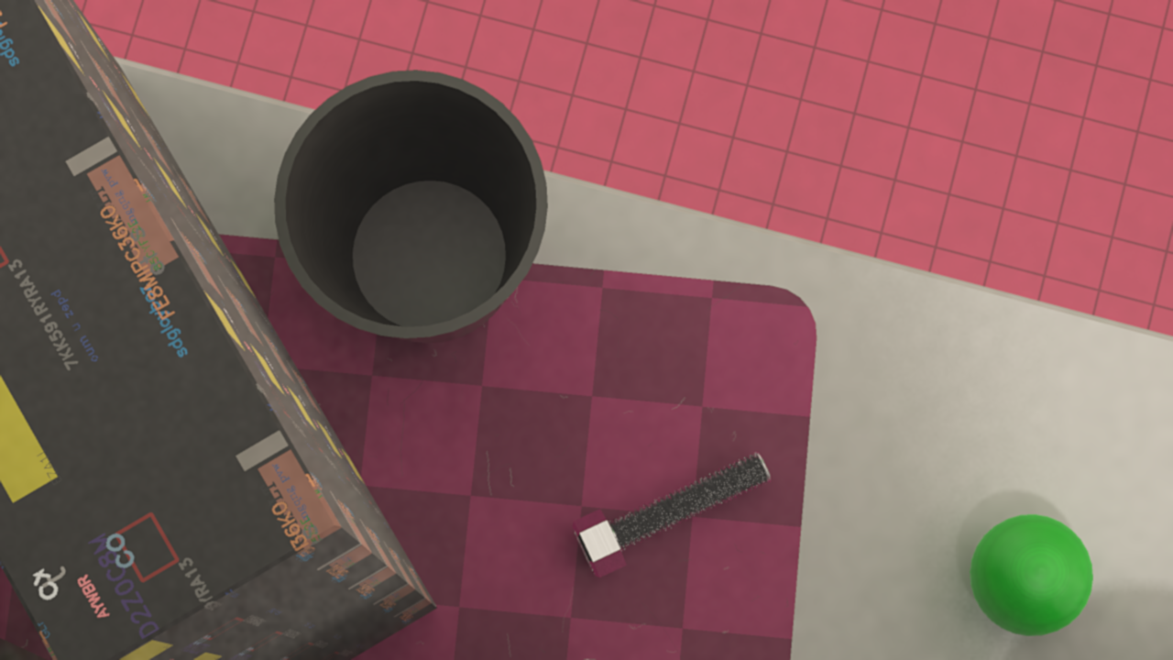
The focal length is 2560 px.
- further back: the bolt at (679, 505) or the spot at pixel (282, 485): the bolt at (679, 505)
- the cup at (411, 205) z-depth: 760 mm
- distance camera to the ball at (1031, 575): 712 mm
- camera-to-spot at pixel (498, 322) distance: 758 mm
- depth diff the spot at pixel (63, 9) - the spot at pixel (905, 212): -1101 mm
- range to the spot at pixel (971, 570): 727 mm
